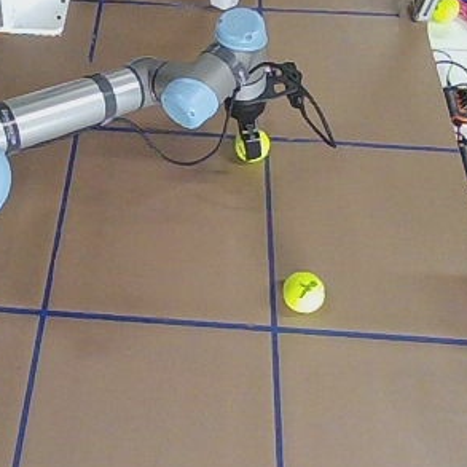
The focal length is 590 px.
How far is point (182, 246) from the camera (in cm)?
109.3
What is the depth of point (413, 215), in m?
1.129
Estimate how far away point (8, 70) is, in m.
1.345
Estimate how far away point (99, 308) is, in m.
1.026
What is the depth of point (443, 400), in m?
0.938
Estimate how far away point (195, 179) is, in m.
1.178
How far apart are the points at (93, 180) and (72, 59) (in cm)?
33.3
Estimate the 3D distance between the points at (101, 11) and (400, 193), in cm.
80.6
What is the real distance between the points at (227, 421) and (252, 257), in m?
0.286
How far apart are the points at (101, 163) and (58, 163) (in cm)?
8.7
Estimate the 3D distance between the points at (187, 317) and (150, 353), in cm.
8.7
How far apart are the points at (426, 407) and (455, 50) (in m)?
0.958
